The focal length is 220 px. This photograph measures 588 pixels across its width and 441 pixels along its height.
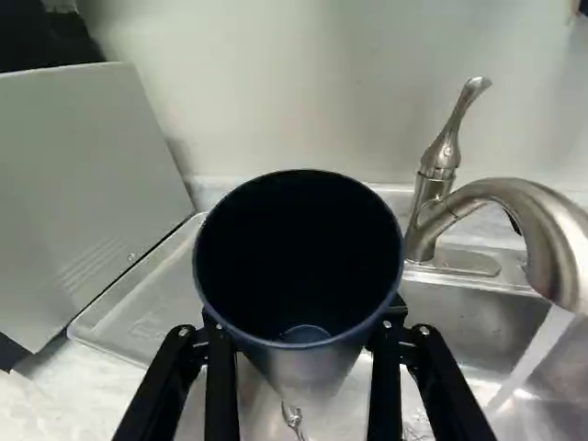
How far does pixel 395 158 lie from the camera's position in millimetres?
402

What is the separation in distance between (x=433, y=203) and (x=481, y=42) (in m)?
0.23

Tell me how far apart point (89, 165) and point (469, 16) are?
55.7 cm

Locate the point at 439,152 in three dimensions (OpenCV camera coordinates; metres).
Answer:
(0.174, -0.098, 0.277)

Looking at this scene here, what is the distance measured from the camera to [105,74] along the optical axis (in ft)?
1.03

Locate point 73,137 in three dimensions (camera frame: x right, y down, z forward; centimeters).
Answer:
(-30.7, -12.4, 28.6)

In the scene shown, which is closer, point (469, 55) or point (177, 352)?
point (177, 352)

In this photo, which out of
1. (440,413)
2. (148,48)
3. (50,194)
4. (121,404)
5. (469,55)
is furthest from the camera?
(148,48)

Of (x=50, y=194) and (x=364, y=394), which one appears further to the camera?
(x=364, y=394)

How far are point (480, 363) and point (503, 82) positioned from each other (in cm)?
46.7

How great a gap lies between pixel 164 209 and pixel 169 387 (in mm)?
420

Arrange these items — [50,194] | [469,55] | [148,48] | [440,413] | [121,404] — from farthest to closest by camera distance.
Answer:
1. [148,48]
2. [469,55]
3. [50,194]
4. [121,404]
5. [440,413]

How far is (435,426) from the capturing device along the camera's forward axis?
0.307ft

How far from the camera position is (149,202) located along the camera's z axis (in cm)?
40.4

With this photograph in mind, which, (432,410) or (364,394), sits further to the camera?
(364,394)

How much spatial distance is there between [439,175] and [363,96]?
184 millimetres

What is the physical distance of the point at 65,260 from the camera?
0.953 feet

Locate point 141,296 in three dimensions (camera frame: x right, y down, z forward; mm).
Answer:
(-274, 114, 374)

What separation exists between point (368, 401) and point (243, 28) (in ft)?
2.20

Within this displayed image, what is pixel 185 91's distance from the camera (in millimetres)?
425

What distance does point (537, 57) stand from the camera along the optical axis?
0.28 meters

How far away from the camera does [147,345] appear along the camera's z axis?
29.9cm

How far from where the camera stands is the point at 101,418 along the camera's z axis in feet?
0.75
